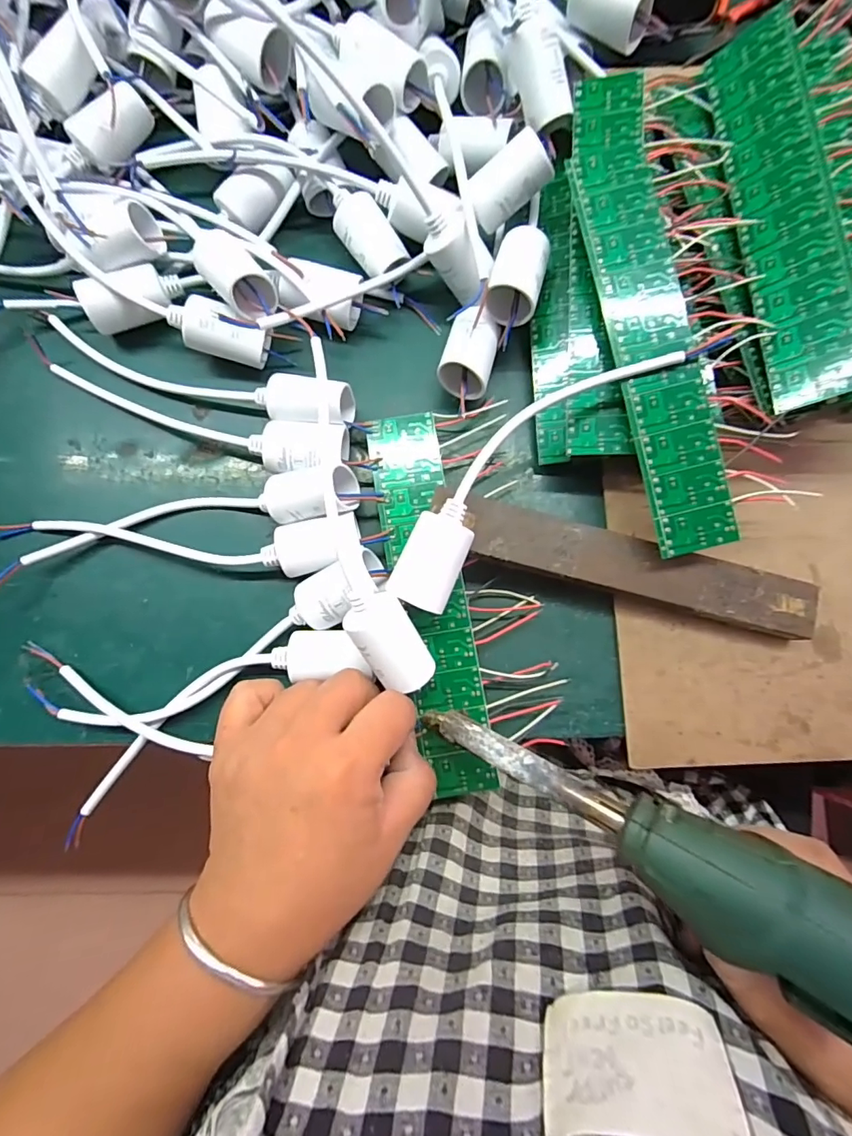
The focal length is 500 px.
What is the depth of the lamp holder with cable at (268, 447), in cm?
28.0
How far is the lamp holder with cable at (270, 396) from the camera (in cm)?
28.0
